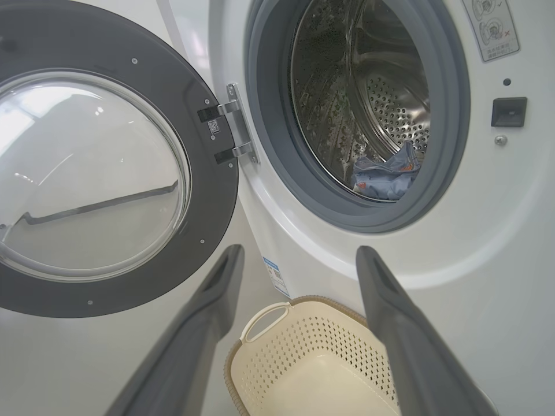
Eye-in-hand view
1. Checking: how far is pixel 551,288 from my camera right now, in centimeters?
22 cm
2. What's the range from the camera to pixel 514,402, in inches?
12 in
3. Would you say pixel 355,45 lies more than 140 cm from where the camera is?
No
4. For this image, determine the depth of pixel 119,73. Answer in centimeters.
43 cm
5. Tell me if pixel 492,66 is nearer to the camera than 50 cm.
Yes
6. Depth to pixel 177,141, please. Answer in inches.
19 in
